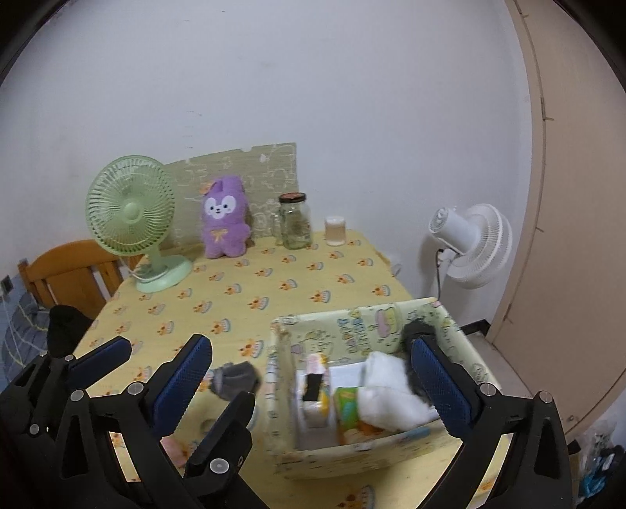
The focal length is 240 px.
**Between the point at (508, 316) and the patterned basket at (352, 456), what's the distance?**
~1320 mm

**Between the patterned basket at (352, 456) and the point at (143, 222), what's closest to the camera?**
The patterned basket at (352, 456)

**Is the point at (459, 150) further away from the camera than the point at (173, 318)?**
Yes

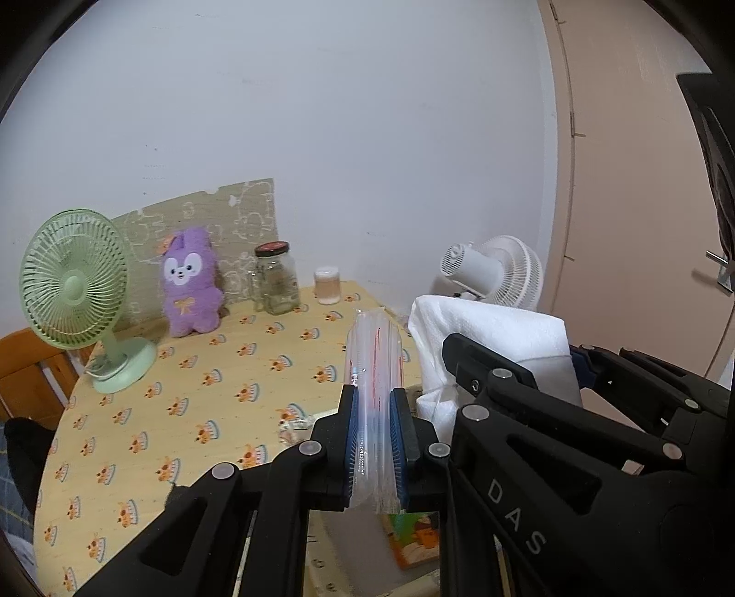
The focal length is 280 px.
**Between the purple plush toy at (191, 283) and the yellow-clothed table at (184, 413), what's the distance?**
~272 mm

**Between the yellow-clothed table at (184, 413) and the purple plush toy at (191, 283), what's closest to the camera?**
The yellow-clothed table

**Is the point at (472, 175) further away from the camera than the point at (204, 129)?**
Yes

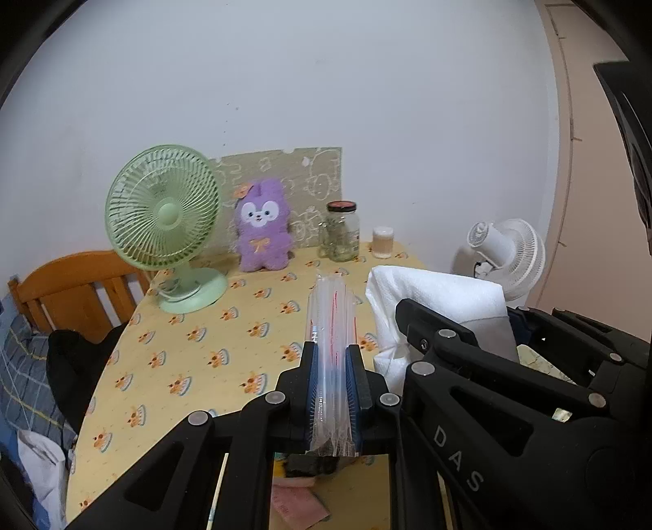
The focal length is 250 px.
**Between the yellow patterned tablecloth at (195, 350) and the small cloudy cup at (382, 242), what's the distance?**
~491 mm

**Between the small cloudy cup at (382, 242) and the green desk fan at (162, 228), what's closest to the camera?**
The green desk fan

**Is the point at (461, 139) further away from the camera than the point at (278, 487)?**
Yes

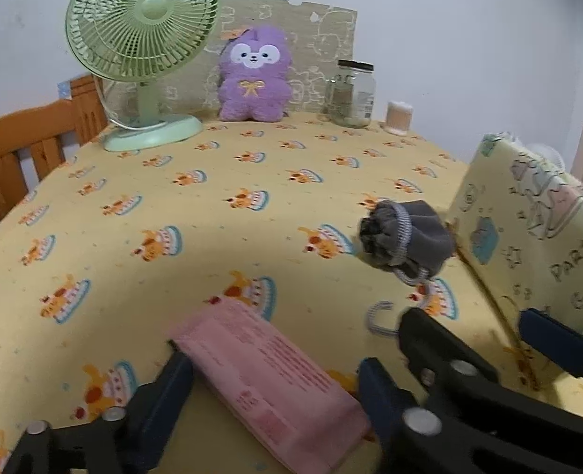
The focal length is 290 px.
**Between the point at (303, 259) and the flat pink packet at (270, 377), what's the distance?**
~90 mm

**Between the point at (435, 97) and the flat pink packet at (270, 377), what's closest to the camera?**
The flat pink packet at (270, 377)

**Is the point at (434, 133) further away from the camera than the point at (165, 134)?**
Yes

